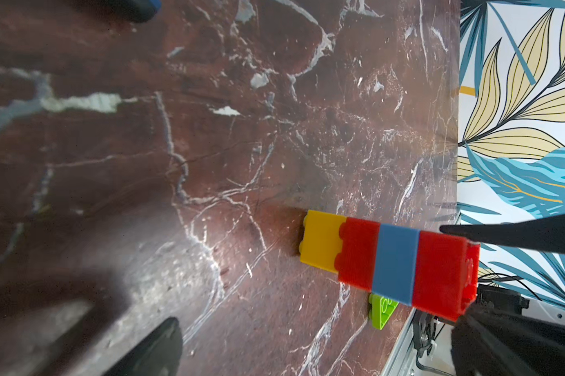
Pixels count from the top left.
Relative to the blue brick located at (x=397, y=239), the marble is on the left in the image.
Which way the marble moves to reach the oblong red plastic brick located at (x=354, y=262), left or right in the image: right.
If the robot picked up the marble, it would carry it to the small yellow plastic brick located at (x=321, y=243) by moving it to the right in the frame.
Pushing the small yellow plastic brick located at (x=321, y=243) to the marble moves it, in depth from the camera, closer
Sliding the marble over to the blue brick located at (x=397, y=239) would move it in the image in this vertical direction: down.
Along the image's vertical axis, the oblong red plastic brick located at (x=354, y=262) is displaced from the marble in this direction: down.
